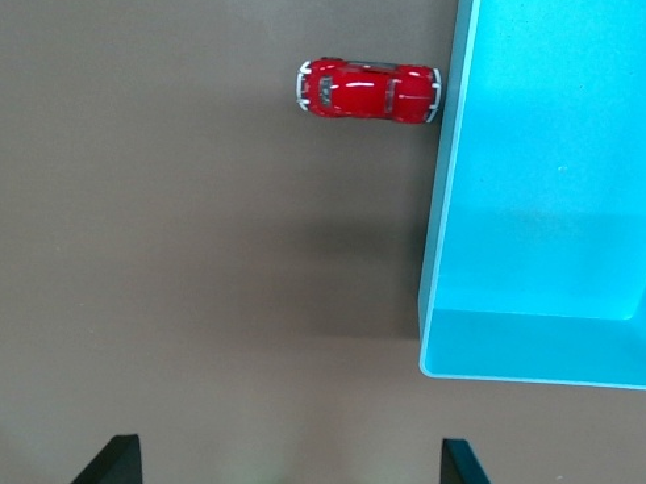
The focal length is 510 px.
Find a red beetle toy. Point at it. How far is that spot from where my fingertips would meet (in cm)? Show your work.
Where the fingertips would meet: pixel (296, 451), depth ≈ 16.4 cm
Red beetle toy: pixel (369, 90), depth ≈ 39.5 cm
Ahead = object depth - fingertip depth = 39.5 - 16.4 = 23.1 cm
Right of the fingertips ≈ 4.1 cm
Down from the fingertips ≈ -19.7 cm
Total distance = √(ahead² + right² + down²) = √(23.1² + 4.1² + (-19.7)²) = 30.6 cm
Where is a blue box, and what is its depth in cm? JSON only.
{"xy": [563, 171], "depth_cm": 45.0}
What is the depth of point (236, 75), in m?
0.428
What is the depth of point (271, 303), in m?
0.523
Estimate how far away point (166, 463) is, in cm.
63.2
